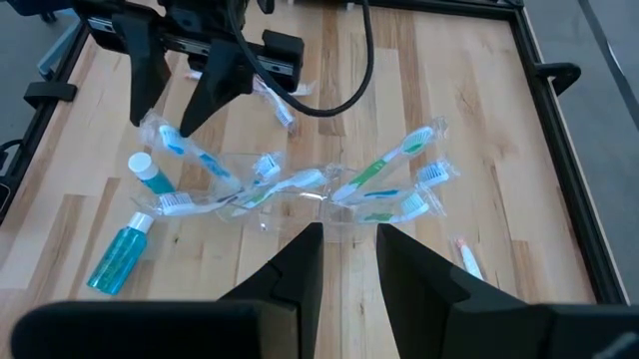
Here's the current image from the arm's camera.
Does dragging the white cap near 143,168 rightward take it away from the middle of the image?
no
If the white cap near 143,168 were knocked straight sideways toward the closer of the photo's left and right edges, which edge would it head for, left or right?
left
